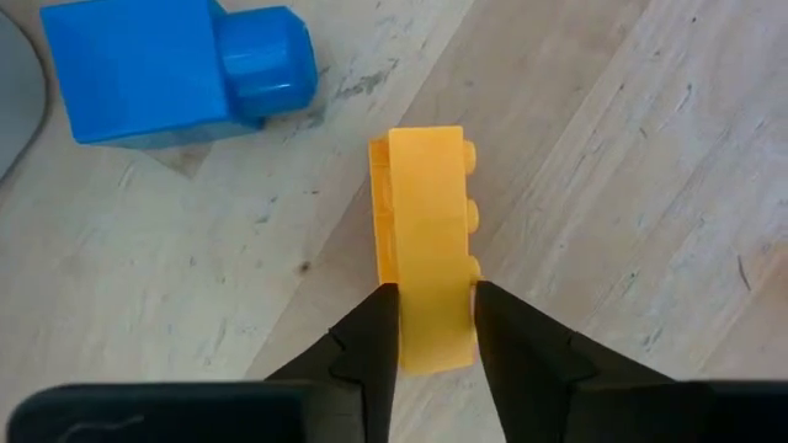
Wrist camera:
Prompt: What's the distance from my viewpoint to the yellow studded block @ [424, 246] in cm? Leave out the unit.
Response: 10.3

Prompt: How far does the yellow studded block @ [424, 246] extend at its longest in cm? Leave out the unit.
Response: 6.4

Prompt: What's the depth to the blue block @ [172, 74] in cm? Leave out the unit.
Response: 9.4

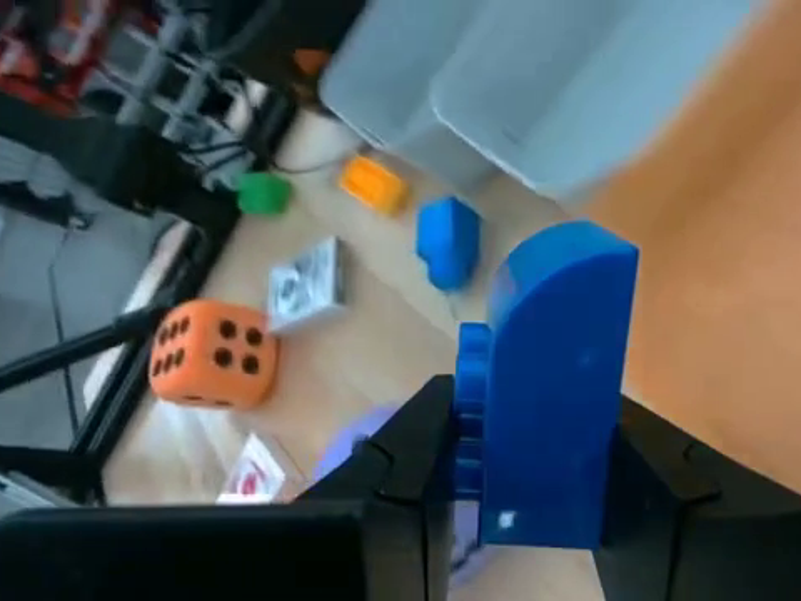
Prompt: What's the distance from my viewpoint to the blue plastic block in cm? Leave out the unit.
Response: 7.8

Prompt: How far does the blue plastic block extend at its longest in cm? Leave out the unit.
Response: 5.1

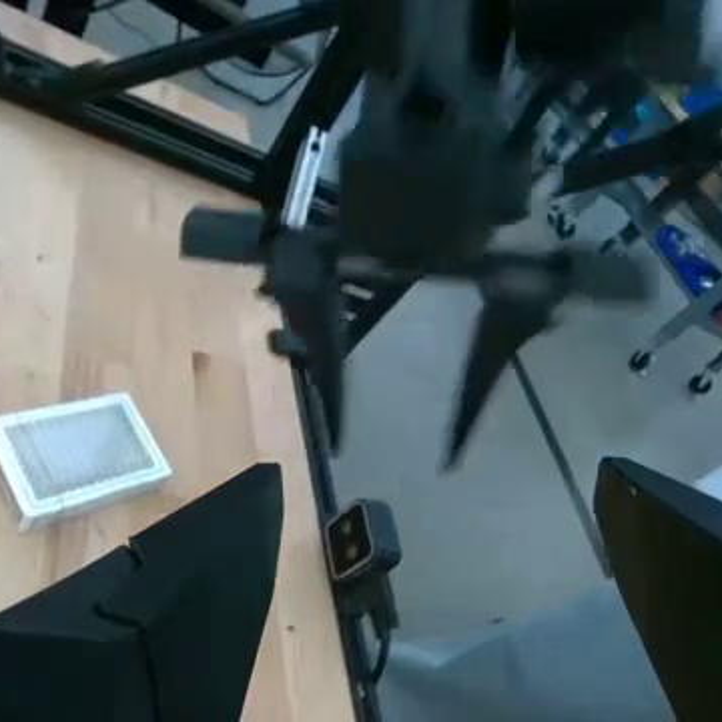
Prompt: What's the distance from my viewpoint to the card box in cm? Leave out the unit.
Response: 37.8

